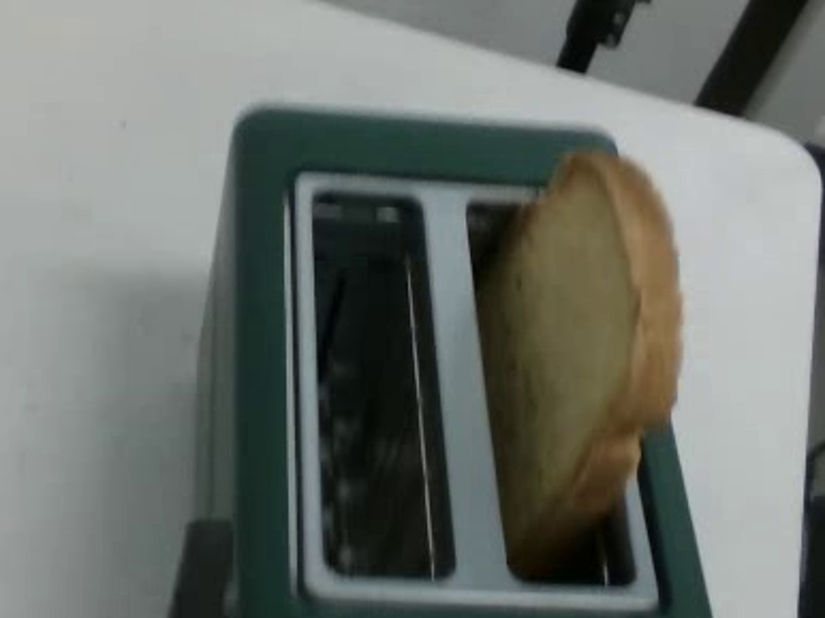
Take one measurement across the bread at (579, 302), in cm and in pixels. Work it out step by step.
Actual size ≈ 10.6 cm
Opposite edges: (565, 157), (600, 521)
Size in pixels = √((600 − 565)² + (521 − 157)²) = 366 px
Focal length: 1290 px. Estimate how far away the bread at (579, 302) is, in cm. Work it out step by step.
Distance from the camera = focal length × actual size / size in pixels = 1290 × 10.6 / 366 = 37.4 cm
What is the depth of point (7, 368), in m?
0.54
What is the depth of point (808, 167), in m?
0.67
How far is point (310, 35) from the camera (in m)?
0.68
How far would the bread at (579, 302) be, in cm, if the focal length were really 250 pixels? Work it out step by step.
Distance from the camera = focal length × actual size / size in pixels = 250 × 10.6 / 366 = 7.2 cm
